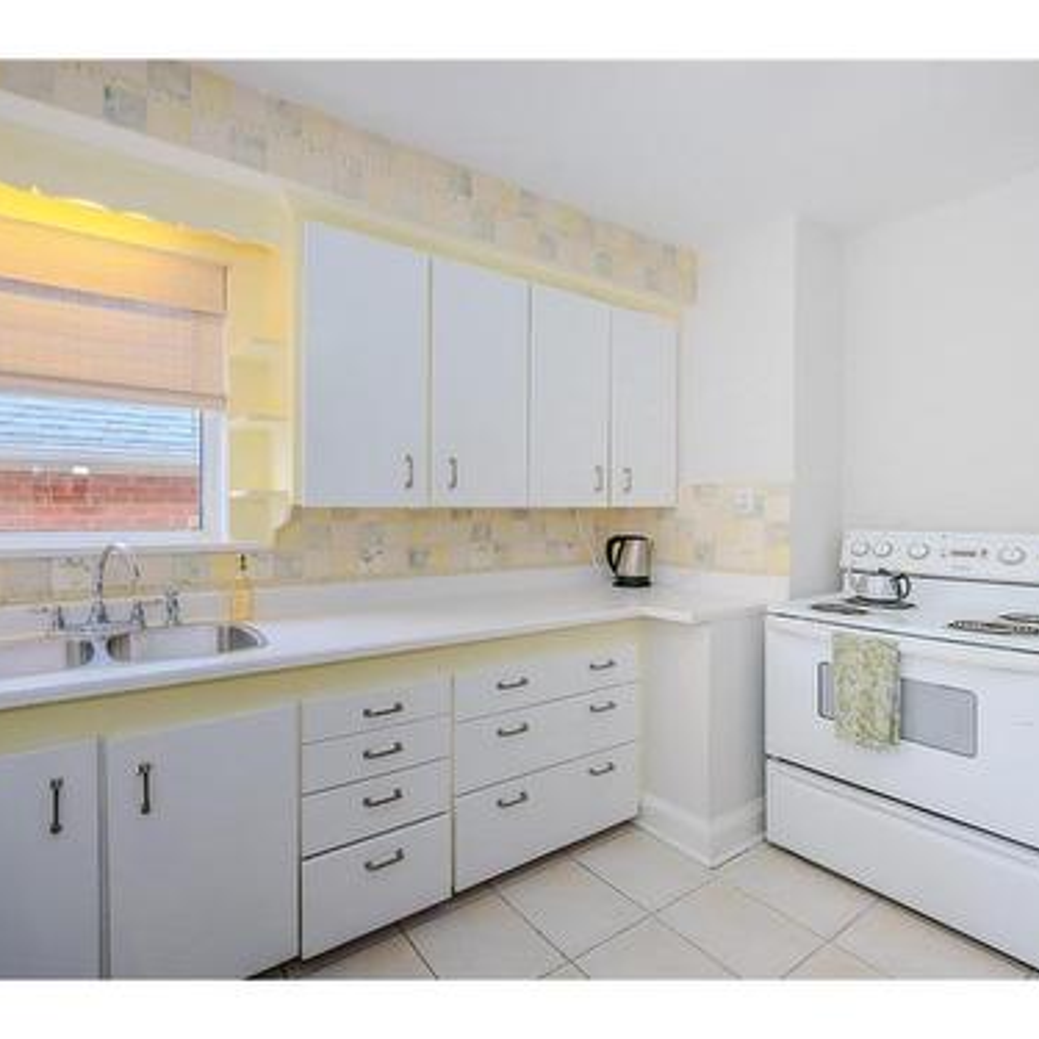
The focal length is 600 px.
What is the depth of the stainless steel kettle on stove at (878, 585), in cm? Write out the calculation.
Edge pixels: (845, 587), (912, 587)
Physical span ≈ 23.3 cm
Apparent span = 912 − 845 = 67 px
Distance = focal length × physical span ÷ apparent span = 600 × 23.3 ÷ 67 = 208.7 cm
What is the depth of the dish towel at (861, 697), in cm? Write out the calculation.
Edge pixels: (865, 634), (865, 747)
Physical span ≈ 33.2 cm
Apparent span = 747 − 634 = 113 px
Distance = focal length × physical span ÷ apparent span = 600 × 33.2 ÷ 113 = 176.3 cm
